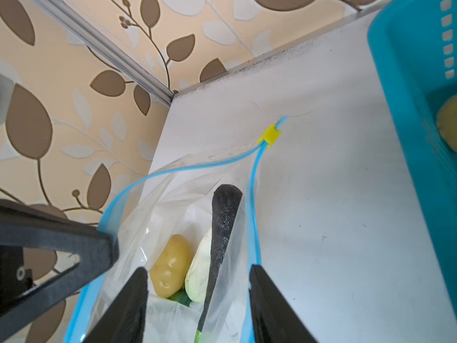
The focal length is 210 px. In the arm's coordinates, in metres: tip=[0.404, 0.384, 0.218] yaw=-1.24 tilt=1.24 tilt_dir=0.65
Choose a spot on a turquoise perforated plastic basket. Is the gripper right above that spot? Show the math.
Turquoise perforated plastic basket: pixel (414, 102)
Where the gripper would land: (334, 306)
Gap right in the image ≈ 0.119 m
Gap up in the image ≈ 0.104 m
Image right, in the arm's axes = (cos(yaw), sin(yaw)) = (cos(-1.24), sin(-1.24)) = (0.325, -0.946)
Image up, in the arm's axes = (-sin(yaw), cos(yaw)) = (0.946, 0.325)
Move = gap right × image right + gap up × image up = 0.119 × (0.325, -0.946) + 0.104 × (0.946, 0.325) = (0.137, -0.079) m
New position = tip + move = (0.404, 0.384) + (0.137, -0.079) = (0.541, 0.305) m
Length of the move = √(0.137² + (-0.079)²) = 0.158 m
Lined up (within 0.02 m)? 0.158 ≥ 0.02, so no
